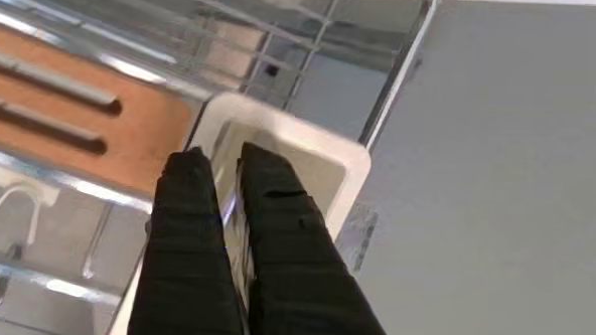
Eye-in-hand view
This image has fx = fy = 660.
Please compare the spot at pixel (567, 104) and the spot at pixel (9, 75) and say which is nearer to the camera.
spot at pixel (9, 75)

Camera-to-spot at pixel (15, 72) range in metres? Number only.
0.247

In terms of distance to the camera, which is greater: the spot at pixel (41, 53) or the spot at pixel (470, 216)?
spot at pixel (470, 216)

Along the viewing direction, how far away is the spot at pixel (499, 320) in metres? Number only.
0.338

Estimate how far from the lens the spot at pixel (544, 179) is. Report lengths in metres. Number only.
0.348

